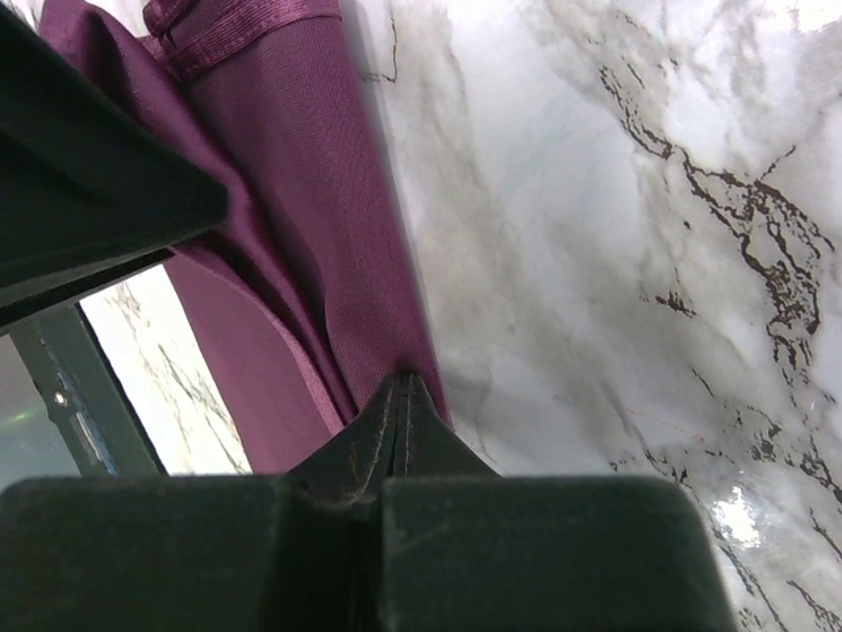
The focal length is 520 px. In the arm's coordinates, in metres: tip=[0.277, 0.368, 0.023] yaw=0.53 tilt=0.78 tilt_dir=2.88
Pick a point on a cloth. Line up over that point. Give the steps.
Cloth: at (299, 292)
Going straight down, the gripper lands at: (416, 378)
Error right in the picture ≈ -0.031 m
Error up in the picture ≈ 0.025 m
Picture right, in the arm's axes = (cos(yaw), sin(yaw)) = (cos(0.53), sin(0.53)) = (0.863, 0.506)
Picture up, in the arm's axes = (-sin(yaw), cos(yaw)) = (-0.506, 0.863)
Move = error right * picture right + error up * picture up = -0.031 * (0.863, 0.506) + 0.025 * (-0.506, 0.863) = (-0.039, 0.006) m
Target = tip + move = (0.277, 0.368) + (-0.039, 0.006) = (0.238, 0.374) m
Length of the move = sqrt((-0.039)^2 + 0.006^2) = 0.039 m
Lined up already (within 0.02 m)? 0.039 >= 0.02, so no
